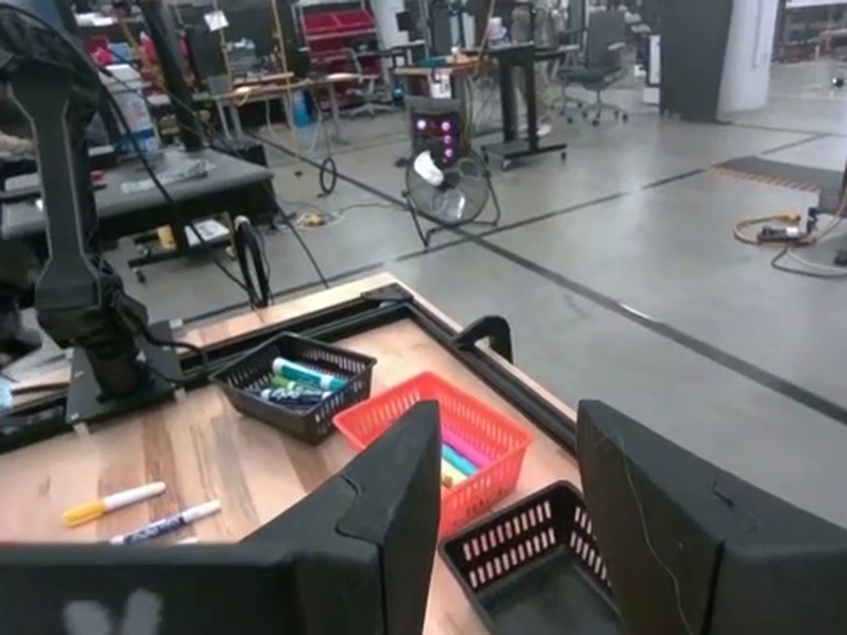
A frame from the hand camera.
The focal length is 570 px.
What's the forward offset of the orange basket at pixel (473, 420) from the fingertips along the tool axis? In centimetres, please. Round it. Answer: 37 cm
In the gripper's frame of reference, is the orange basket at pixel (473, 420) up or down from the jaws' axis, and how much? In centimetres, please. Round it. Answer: 22 cm down
